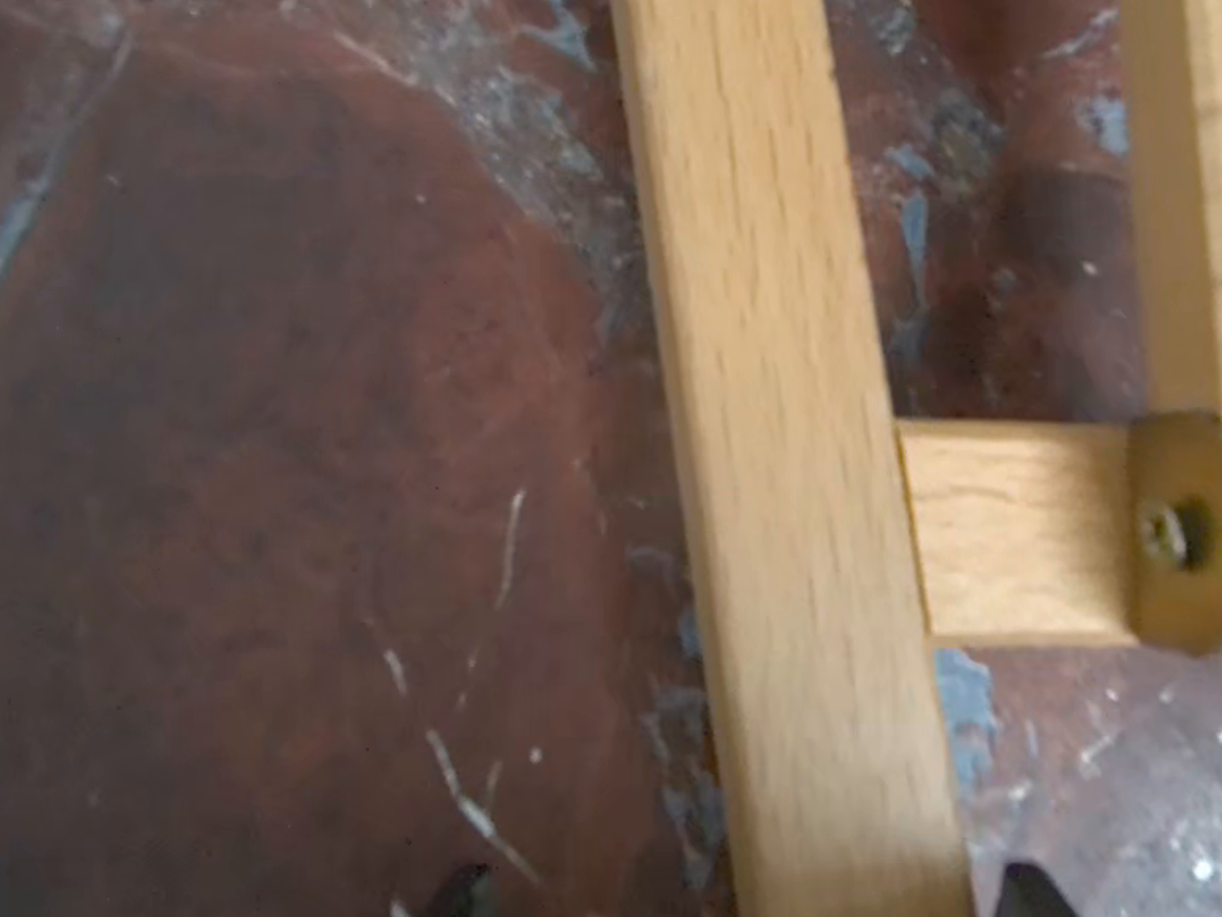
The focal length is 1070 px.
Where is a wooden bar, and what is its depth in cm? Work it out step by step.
Location: (853, 889)
Edges: (651, 271), (858, 239)
Span in the image = sqrt((858 - 651)^2 + (271 - 239)^2) = 209 px
Real span: about 1.9 cm
Depth = focal length * real span / span in the image = 1070 * 1.9 / 209 = 9.7 cm
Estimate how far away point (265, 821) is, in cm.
9.8
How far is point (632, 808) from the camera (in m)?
0.104
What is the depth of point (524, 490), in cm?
11.0
